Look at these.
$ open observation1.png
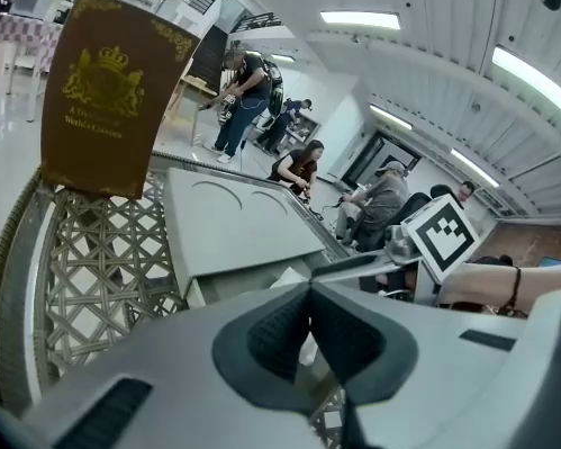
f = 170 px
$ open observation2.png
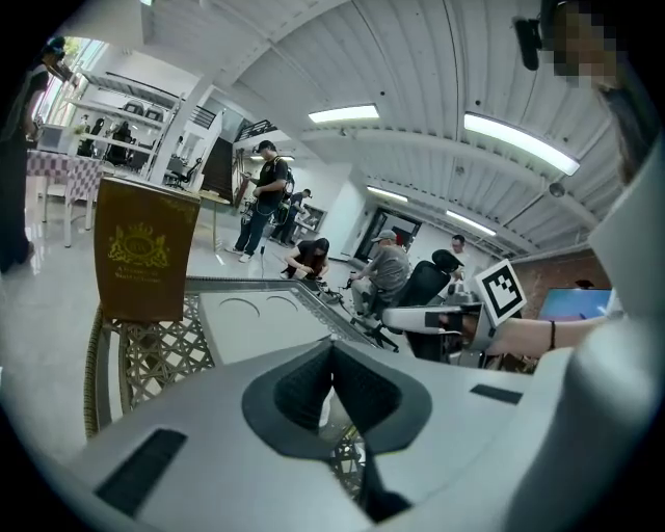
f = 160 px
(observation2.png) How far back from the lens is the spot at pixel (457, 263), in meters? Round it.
1.0 metres
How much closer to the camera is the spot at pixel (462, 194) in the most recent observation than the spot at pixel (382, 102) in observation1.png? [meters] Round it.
0.4 metres
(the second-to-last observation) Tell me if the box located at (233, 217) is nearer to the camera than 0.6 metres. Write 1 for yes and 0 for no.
1
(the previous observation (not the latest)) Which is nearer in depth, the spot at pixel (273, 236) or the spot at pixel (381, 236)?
the spot at pixel (273, 236)
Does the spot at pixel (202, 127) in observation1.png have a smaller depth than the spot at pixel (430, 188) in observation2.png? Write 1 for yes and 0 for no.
1
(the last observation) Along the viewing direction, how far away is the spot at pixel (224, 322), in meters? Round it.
0.2 metres
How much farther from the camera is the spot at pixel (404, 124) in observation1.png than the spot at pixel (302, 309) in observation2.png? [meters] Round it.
2.2 metres
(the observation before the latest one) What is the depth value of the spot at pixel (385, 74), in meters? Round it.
2.1 metres
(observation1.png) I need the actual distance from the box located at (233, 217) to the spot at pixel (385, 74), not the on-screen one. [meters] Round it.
3.9 metres
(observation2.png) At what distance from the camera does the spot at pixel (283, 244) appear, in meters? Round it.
3.9 metres
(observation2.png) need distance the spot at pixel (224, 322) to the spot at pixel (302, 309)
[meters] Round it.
0.2 metres
